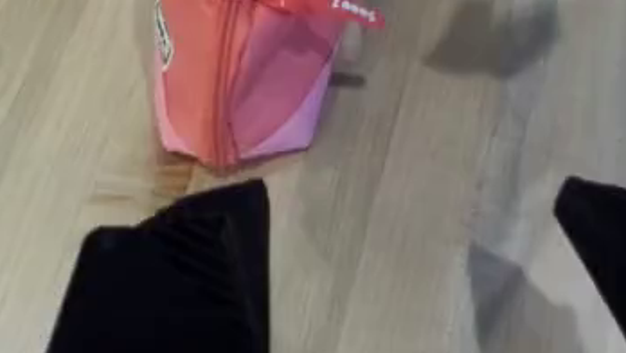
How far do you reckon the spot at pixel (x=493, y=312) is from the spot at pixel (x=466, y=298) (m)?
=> 0.013
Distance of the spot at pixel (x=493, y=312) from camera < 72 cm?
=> Yes
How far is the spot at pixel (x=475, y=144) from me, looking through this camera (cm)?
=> 33.8
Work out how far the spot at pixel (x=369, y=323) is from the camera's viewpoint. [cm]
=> 30.8
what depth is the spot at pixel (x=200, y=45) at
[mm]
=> 277
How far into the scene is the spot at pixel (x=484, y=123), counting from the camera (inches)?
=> 13.5
